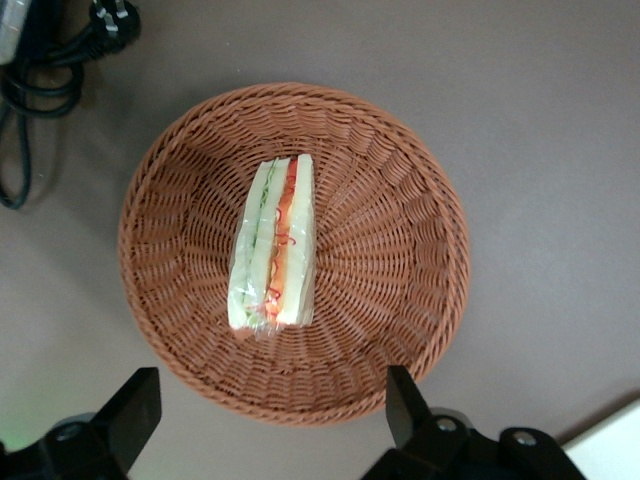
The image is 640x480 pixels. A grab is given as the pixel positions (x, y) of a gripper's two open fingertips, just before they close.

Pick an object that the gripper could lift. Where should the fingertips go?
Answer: [[213, 279], [326, 269]]

